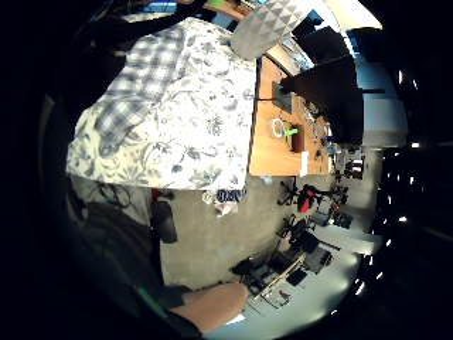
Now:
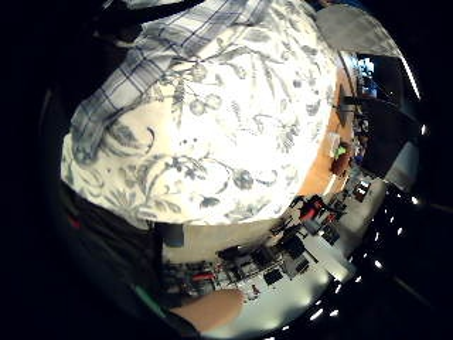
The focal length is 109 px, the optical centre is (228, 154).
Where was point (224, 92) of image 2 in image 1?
[173, 113]
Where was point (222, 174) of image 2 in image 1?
[180, 150]
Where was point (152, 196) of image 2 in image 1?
[146, 166]
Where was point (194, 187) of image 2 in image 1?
[167, 159]
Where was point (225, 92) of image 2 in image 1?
[173, 113]
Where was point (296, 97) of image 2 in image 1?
[214, 104]
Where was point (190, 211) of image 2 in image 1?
[167, 176]
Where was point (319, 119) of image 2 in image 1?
[240, 111]
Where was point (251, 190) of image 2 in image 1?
[201, 160]
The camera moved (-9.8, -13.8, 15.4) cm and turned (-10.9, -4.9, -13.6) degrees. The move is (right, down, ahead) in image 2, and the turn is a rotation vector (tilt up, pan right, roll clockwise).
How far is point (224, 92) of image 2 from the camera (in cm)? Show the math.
In image 1: (173, 113)
Lens distortion: too large to triangulate
Depth by eye ≈ 12.9 cm
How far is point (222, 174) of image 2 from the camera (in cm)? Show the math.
In image 1: (180, 150)
Lens distortion: small
Without the rotation = (180, 150) rotated by (10.9, 4.9, 13.6) degrees = (194, 119)
Parallax in y = 119 - 174 = -55 px
Pixels from centre = 119 - 154 = -35 px
Depth = (focal length · move down - pixels from centre · move ahead) / parallax = (109 · (-13.8) - (-35) · 15.4) / (-55) = (-1504.2 - (-539)) / (-55) = -965.2 / (-55) = 17.5 cm
